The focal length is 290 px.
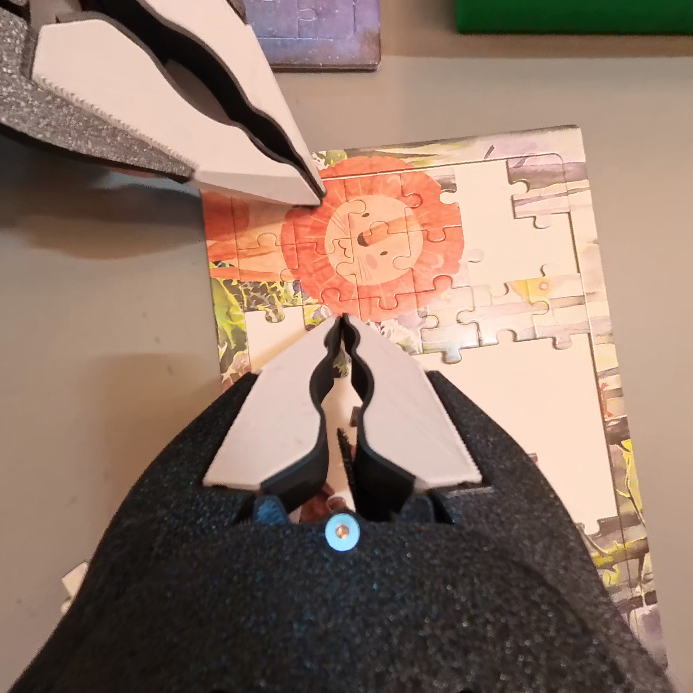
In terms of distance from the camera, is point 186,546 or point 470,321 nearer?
point 186,546

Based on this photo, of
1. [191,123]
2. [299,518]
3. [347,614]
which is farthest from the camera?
[299,518]

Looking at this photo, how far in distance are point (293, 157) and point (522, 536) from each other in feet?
0.495

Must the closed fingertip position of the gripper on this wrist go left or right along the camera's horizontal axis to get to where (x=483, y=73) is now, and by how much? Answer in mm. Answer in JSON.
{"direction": "right", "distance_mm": 80}

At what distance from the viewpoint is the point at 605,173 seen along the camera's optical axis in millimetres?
166

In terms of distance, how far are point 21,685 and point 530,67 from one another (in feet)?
0.939

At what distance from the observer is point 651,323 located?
16.3 centimetres

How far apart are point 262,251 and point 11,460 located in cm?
16.9

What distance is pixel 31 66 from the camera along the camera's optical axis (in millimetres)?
73

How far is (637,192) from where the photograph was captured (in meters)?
0.166

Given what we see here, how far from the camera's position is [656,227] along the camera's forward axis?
166 millimetres

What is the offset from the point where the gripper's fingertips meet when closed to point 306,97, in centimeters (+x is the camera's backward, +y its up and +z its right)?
(-1.2, 12.5, -2.2)

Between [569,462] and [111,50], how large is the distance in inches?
9.85

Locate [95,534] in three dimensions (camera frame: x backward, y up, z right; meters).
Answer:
(-0.150, -0.097, -0.129)

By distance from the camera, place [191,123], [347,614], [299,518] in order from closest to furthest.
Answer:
1. [347,614]
2. [191,123]
3. [299,518]

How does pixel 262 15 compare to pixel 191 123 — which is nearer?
pixel 191 123

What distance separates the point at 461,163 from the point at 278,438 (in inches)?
6.96

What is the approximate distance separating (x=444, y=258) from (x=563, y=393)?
99 mm

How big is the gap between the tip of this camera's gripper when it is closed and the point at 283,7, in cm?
17.5

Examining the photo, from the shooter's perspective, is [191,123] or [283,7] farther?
[283,7]

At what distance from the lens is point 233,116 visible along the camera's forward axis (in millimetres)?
117

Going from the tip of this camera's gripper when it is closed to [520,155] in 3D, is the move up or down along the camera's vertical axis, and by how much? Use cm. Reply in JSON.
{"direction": "up", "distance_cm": 9.4}

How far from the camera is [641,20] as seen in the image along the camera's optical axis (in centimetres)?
16.2

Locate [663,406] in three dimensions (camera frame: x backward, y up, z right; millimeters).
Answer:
(-161, -34, 176)

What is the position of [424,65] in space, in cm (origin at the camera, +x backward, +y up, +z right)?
(-16.6, 16.1, 4.4)

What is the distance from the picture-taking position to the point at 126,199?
0.158 metres

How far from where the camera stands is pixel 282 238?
0.160m
